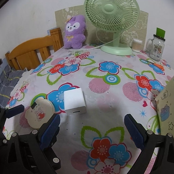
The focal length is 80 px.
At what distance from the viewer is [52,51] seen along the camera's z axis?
57.5cm

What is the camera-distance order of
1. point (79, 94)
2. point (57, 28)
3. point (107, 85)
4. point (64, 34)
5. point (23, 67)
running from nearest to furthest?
point (79, 94)
point (107, 85)
point (57, 28)
point (64, 34)
point (23, 67)

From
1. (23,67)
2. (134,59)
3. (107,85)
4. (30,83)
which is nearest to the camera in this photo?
(107,85)

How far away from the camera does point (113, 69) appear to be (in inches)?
9.88

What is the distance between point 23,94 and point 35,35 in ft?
1.91

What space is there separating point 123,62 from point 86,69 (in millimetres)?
147

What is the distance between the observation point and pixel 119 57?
31.5 cm

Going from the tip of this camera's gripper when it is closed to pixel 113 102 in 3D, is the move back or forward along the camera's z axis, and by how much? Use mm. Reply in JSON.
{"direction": "forward", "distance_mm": 36}

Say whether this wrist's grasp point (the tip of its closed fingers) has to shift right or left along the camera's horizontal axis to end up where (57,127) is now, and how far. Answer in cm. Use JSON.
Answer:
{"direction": "left", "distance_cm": 5.0}

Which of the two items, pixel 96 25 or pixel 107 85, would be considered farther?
pixel 96 25

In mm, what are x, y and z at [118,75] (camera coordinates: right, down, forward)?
(92, -33, 225)

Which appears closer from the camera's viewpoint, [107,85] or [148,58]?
[107,85]

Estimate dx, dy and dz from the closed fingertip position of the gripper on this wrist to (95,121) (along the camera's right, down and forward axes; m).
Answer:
(0.006, 0.018, 0.011)

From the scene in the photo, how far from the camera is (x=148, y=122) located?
11.8cm

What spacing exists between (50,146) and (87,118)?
0.08 m

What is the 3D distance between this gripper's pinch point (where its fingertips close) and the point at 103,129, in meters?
0.03

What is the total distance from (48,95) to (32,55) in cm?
66.9

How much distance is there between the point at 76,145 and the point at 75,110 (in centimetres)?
6.2

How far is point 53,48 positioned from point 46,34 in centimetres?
14.1

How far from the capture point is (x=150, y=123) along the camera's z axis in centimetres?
11.5

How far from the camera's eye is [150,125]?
11.2 centimetres

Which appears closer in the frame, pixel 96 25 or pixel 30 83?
pixel 30 83

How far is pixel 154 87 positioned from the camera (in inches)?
7.15

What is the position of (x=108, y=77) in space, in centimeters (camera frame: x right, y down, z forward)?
(6.0, -2.7, 22.3)

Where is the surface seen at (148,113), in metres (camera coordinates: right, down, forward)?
(0.128, 0.055, 0.131)

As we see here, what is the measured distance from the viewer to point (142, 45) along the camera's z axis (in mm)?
393

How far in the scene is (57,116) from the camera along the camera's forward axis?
4.04 inches
